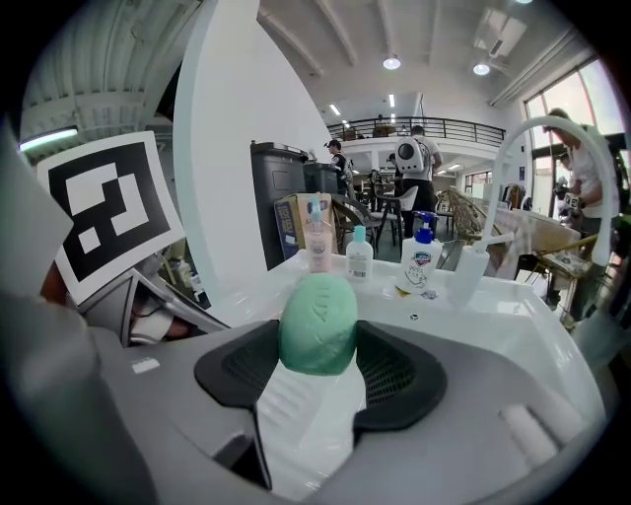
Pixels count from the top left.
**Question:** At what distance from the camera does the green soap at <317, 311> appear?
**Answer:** 9.6 centimetres

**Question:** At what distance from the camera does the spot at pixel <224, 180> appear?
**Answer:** 45.4 centimetres

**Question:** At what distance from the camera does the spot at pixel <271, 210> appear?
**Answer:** 91.8 centimetres

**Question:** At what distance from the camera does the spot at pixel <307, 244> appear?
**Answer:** 38.0 centimetres

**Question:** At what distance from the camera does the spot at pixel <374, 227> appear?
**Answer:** 132.8 centimetres

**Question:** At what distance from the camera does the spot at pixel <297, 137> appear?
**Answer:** 223.5 centimetres

